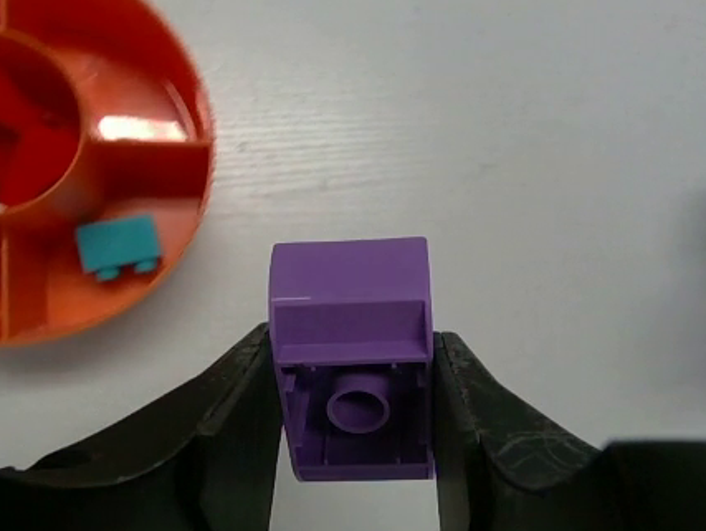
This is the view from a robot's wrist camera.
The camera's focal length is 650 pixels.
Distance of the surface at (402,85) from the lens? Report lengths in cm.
approx. 37.8 centimeters
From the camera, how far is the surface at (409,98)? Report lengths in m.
approx. 0.379 meters
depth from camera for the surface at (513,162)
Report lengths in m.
approx. 0.393 meters
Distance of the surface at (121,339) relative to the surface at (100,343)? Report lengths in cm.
approx. 1.0 centimeters
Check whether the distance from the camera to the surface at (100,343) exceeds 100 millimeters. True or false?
true
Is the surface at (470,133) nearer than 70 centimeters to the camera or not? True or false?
true
